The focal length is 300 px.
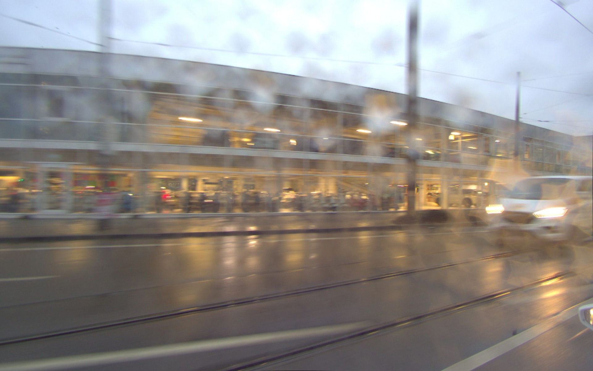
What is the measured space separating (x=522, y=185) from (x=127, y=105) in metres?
19.4

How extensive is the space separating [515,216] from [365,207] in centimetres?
915

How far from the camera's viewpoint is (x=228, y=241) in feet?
48.8

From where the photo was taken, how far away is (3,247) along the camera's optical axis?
287 inches

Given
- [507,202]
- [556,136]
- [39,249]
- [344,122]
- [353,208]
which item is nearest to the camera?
[507,202]

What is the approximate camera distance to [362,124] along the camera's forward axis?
22725 millimetres

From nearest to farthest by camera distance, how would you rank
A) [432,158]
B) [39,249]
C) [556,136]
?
[39,249]
[432,158]
[556,136]

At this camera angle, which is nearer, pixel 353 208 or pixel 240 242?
pixel 240 242

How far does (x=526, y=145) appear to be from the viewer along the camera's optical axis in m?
26.9

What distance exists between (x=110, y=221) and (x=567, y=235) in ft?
48.7

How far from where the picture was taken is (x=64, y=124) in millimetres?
13438

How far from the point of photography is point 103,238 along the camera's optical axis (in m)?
10.5

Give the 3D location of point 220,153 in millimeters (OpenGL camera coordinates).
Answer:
(-3939, 1663, -15406)

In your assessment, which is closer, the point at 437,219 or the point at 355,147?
the point at 437,219

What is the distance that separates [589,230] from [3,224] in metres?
19.0

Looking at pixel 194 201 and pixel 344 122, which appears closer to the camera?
pixel 194 201

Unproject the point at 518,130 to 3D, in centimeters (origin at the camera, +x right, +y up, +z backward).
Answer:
(1870, 468, -2588)

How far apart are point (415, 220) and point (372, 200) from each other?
224 inches

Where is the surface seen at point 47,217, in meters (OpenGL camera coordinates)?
(-10.98, -1.24, -13.27)

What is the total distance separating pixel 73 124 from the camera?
43.9 feet

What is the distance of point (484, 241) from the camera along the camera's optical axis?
924cm

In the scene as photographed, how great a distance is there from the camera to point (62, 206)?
43.9 ft

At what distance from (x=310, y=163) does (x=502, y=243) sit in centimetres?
1052
